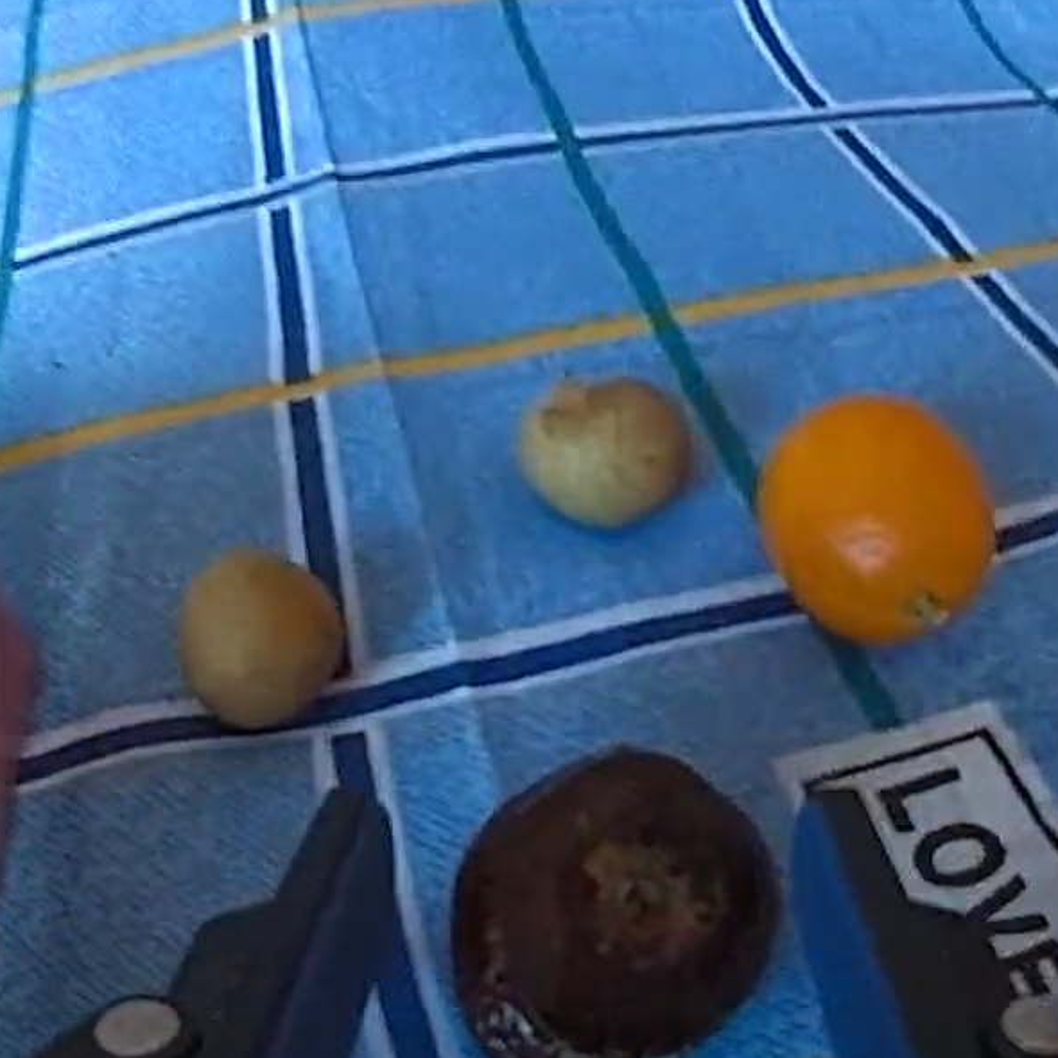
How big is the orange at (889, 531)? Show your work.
Physical size ≈ 3.7 cm
Opposite edges: (789, 431), (964, 606)
Size in pixels = √((964 - 789)² + (606 - 431)²) = 247 px
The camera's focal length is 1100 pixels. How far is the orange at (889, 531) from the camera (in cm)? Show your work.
Depth = focal length · physical size / size in pixels = 1100 · 3.7 / 247 = 16.5 cm
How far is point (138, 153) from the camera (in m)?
0.275
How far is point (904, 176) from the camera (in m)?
0.270
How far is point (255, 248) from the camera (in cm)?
25.3
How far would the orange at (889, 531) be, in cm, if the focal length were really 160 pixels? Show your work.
Depth = focal length · physical size / size in pixels = 160 · 3.7 / 247 = 2.4 cm
